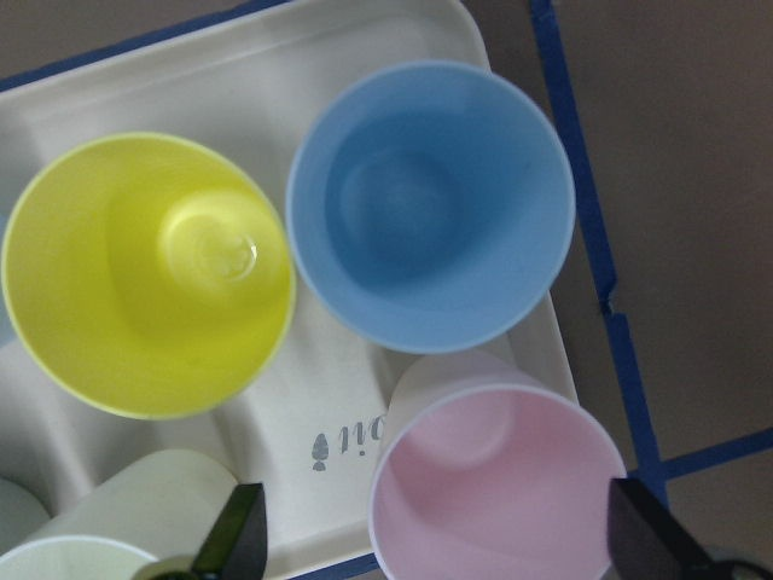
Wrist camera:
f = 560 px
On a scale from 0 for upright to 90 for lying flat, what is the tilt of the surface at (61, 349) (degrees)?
23 deg
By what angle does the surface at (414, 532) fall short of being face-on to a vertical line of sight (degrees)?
79 deg
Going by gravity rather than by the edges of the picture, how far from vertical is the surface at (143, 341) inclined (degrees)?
6 deg
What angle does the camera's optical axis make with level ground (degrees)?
81 deg
